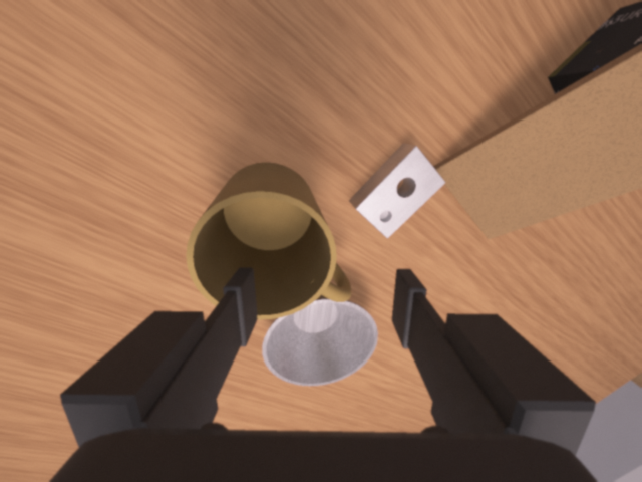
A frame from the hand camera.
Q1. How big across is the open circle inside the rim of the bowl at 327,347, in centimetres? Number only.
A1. 9.6

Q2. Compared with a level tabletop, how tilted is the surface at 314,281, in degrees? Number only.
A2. 90

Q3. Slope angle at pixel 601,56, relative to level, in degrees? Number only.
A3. 90

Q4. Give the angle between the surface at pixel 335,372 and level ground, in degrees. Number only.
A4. 65

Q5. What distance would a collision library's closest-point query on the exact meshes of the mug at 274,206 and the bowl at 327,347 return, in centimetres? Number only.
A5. 1.3

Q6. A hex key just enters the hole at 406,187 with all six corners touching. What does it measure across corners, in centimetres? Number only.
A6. 1.6

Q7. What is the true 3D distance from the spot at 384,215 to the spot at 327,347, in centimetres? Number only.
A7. 14.7

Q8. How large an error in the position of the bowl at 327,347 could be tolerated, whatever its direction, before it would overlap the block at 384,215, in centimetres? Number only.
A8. 6.0

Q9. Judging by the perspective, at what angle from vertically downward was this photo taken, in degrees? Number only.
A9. 27

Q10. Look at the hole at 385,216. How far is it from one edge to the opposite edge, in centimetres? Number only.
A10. 1.0

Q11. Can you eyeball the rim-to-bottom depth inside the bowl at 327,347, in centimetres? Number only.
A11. 3.8

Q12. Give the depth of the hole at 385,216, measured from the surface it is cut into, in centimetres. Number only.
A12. 0.8

